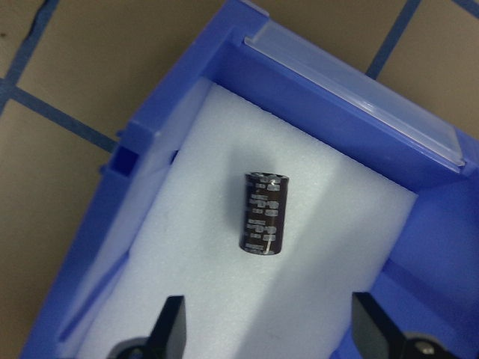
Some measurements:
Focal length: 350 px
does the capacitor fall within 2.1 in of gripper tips Nope.
